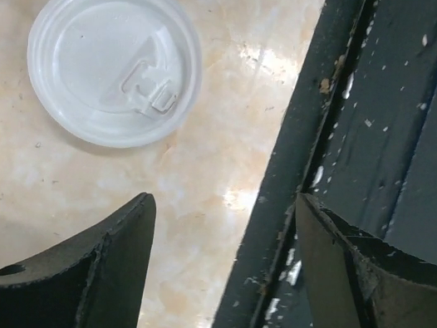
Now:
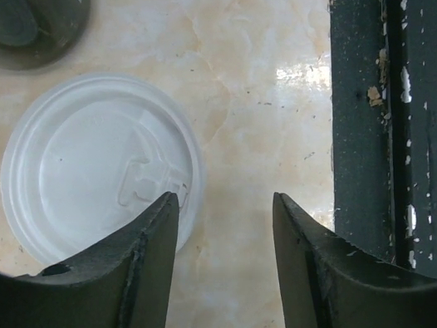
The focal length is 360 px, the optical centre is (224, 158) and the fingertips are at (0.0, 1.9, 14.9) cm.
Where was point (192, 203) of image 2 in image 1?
[177, 110]
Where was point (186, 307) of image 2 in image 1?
[144, 185]
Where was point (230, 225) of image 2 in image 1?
[197, 137]
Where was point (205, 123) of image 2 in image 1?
[206, 55]
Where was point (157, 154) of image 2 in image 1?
[163, 63]
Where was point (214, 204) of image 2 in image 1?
[190, 118]
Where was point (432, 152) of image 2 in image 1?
[347, 137]
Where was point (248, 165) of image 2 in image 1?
[225, 99]
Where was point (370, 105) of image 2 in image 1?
[320, 91]
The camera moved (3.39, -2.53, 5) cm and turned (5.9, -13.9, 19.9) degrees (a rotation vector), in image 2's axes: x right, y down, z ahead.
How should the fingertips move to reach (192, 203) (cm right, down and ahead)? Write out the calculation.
Same point in image 1: (177, 110)
Lens distortion: small
With the camera's turn undone = (177, 110) rotated by (-5.9, 13.9, -19.9) degrees = (256, 151)
Parallax in x = 256 − 192 = 64 px
Pixels from centre = 256 − 224 = 32 px
Depth = (focal length × move right − pixels from centre × move ahead) / parallax = (360 × 3.39 − 32 × 5) / 64 = (1220.4 − 160) / 64 = 1060.4 / 64 = 16.6 cm
Right of the camera = (x − centre x) × depth / focal length = (192 − 224) × 16.6 / 360 = -1.5 cm
Down from the camera = (y − centre y) × depth / focal length = (203 − 158) × 16.6 / 360 = 2.1 cm
Offset = (right, down, depth) − fingertips = (-1.5, 2.1, 16.6) − (0.0, 1.9, 14.9) = (-1.5, 0.2, 1.7) cm
Between the fingers? maybe
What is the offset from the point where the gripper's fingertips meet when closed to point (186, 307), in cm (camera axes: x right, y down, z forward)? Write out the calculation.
Same point in image 1: (144, 185)
Lens distortion: small
With the camera's turn undone = (144, 185) rotated by (-5.9, 13.9, -19.9) degrees = (251, 232)
Parallax in y = 232 − 307 = -75 px
Pixels from centre = 232 − 158 = 74 px
Depth = (focal length × move down − pixels from centre × move ahead) / parallax = (360 × (-2.53) − 74 × 5) / (-75) = (-910.8 − 370) / (-75) = -1280.8 / (-75) = 17.1 cm
Right of the camera = (x − centre x) × depth / focal length = (186 − 224) × 17.1 / 360 = -1.8 cm
Down from the camera = (y − centre y) × depth / focal length = (307 − 158) × 17.1 / 360 = 7.1 cm
Offset = (right, down, depth) − fingertips = (-1.8, 7.1, 17.1) − (0.0, 1.9, 14.9) = (-1.8, 5.2, 2.2) cm
Between the fingers? no
